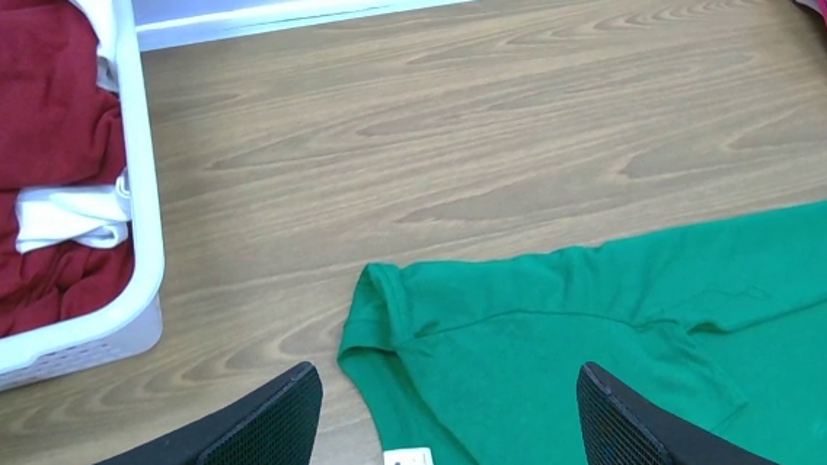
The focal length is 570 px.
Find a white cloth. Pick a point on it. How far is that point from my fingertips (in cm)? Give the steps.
Where the fingertips would meet: pixel (445, 376), depth ~ 14.9 cm
White cloth: pixel (89, 216), depth ~ 35.7 cm
Ahead = object depth - fingertip depth = 35.7 - 14.9 = 20.8 cm
Right of the fingertips ~ -23.5 cm
Down from the fingertips ~ -7.4 cm
Total distance = sqrt(ahead**2 + right**2 + down**2) = sqrt(20.8**2 + (-23.5)**2 + (-7.4)**2) = 32.2 cm
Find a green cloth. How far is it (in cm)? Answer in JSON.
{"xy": [775, 327], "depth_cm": 41.5}
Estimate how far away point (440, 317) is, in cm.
39.3
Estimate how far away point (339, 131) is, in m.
0.470
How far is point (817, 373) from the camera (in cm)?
40.1
